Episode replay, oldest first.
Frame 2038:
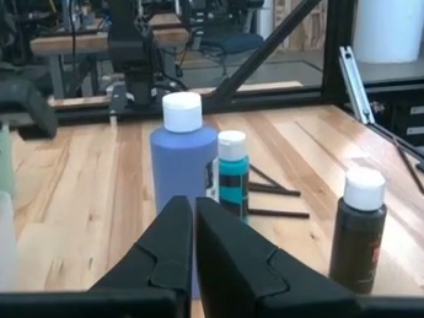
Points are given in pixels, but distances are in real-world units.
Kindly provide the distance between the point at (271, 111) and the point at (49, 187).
about 16.8 inches
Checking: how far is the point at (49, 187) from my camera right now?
about 19.6 inches
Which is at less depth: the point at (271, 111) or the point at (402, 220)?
the point at (402, 220)
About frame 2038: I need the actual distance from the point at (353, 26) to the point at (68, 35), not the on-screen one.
about 62.7 inches
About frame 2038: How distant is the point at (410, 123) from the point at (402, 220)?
about 16.9 inches
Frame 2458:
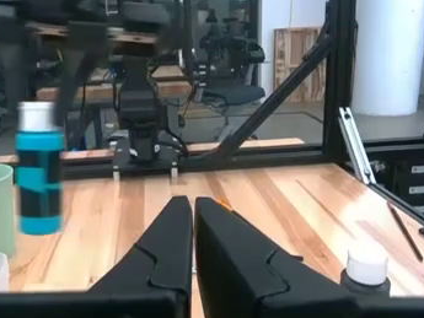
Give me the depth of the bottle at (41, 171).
about 11.0 inches
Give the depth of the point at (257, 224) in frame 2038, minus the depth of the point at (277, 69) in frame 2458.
-144.9 inches
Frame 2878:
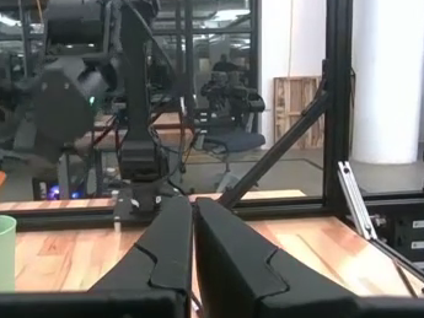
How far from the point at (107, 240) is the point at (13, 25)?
about 155.0 inches
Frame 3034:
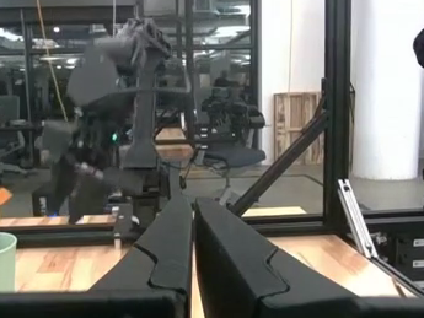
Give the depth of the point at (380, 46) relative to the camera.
about 150.8 inches
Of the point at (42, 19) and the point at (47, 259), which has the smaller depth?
the point at (47, 259)
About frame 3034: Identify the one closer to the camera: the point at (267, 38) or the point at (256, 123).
the point at (256, 123)
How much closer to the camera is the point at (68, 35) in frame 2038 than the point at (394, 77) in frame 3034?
75.4 inches
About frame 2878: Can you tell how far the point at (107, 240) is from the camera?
about 26.8 inches
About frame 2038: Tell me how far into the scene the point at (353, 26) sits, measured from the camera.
about 28.4 inches
